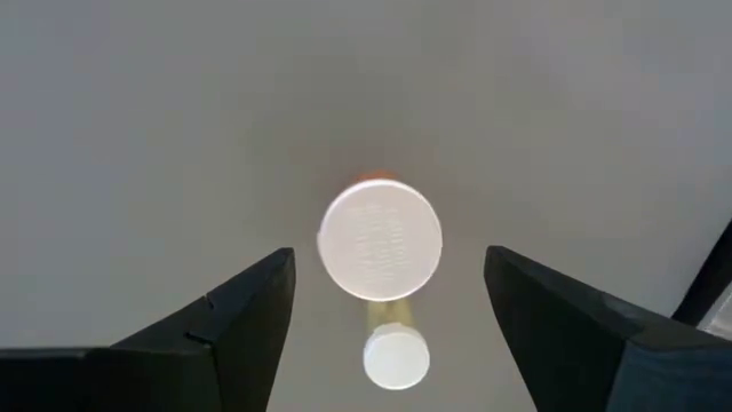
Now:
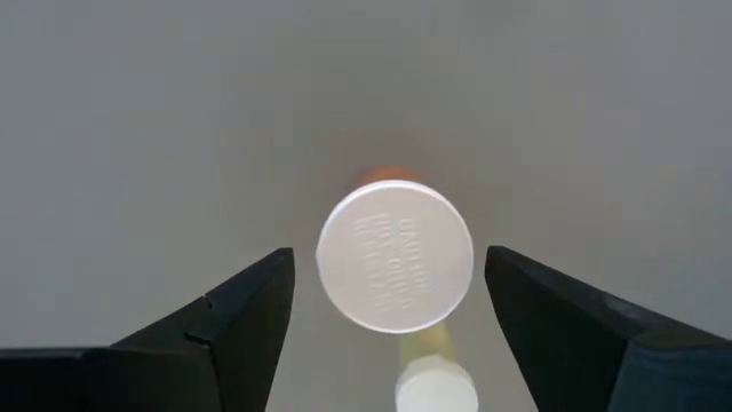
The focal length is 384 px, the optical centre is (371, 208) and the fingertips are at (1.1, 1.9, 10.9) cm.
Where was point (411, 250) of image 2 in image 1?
[395, 235]
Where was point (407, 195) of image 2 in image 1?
[392, 191]
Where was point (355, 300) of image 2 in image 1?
[348, 273]
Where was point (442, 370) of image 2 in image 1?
[401, 333]
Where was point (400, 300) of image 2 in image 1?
[383, 274]
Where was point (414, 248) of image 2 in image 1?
[397, 233]
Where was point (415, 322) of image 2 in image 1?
[392, 293]
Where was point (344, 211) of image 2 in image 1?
[341, 203]
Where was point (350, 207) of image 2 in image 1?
[345, 201]
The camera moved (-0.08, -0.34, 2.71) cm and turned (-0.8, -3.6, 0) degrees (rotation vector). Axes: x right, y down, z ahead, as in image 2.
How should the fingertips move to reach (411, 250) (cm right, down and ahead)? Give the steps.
Match in image 1: (395, 235)
Lens distortion: small
Without the rotation = (395, 235) rotated by (0.8, 3.6, 0) degrees = (419, 230)
Parallax in y = 230 - 250 = -20 px
Pixels from centre = 230 - 208 = 22 px
Depth = (focal length × move down - pixels from centre × move ahead) / parallax = (384 × (-0.34) - 22 × 2.71) / (-20) = (-130.56 - 59.62) / (-20) = -190.18 / (-20) = 9.5 cm
Right of the camera = (x - centre x) × depth / focal length = (411 - 371) × 9.5 / 384 = 1.0 cm
Down from the camera = (y - centre y) × depth / focal length = (250 - 208) × 9.5 / 384 = 1.0 cm
Offset = (right, down, depth) - fingertips = (1.0, 1.0, 9.5) - (1.1, 1.9, 10.9) = (-0.1, -0.9, -1.4) cm
Between the fingers? maybe
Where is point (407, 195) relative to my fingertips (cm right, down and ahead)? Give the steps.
Match in image 1: (392, 191)
Lens distortion: small
Without the rotation = (392, 191) rotated by (0.8, 3.6, 0) degrees = (416, 186)
Parallax in x = 416 - 407 = 9 px, too small to triangulate
Depth by eye ≈ 9.4 cm
Right of the camera = (x - centre x) × depth / focal length = (407 - 371) × 9.4 / 384 = 0.9 cm
Down from the camera = (y - centre y) × depth / focal length = (195 - 208) × 9.4 / 384 = -0.3 cm
Offset = (right, down, depth) - fingertips = (0.9, -0.3, 9.4) - (1.1, 1.9, 10.9) = (-0.2, -2.2, -1.5) cm
Between the fingers? no
